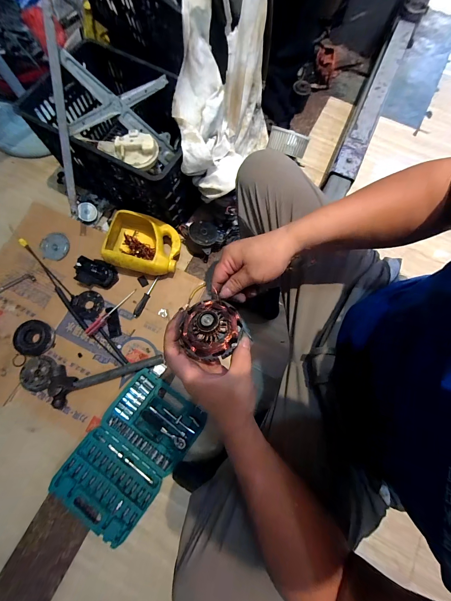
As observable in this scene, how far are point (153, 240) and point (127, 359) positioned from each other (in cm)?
41.0

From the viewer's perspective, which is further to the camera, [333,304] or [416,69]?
[416,69]

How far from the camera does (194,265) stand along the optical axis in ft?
2.900

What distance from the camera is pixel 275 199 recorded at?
1.479 feet

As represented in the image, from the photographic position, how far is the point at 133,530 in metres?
0.687

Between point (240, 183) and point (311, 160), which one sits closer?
point (240, 183)

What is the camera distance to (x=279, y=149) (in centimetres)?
91.4

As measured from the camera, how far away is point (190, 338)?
1.001 ft

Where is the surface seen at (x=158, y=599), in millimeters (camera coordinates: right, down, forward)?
(-191, 851, 716)

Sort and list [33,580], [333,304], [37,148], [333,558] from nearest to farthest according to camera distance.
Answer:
[333,558]
[333,304]
[33,580]
[37,148]

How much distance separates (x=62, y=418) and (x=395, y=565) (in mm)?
993

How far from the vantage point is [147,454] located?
714 millimetres

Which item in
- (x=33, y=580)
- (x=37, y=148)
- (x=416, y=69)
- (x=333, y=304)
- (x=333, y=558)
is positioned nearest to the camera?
(x=333, y=558)

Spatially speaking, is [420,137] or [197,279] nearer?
[197,279]

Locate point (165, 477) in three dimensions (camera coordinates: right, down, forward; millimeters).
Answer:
(-167, 495, 704)

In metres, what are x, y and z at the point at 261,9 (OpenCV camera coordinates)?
(0.098, -0.798, 0.689)

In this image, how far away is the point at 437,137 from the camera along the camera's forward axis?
109.5 centimetres

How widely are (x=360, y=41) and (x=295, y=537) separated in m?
1.767

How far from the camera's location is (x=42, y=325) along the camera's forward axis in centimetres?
82.3

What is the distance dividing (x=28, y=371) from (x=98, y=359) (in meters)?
0.212

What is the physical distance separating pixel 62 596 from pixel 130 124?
1307 millimetres

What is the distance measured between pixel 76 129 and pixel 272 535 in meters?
0.951

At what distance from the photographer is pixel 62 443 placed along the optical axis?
74.3 centimetres
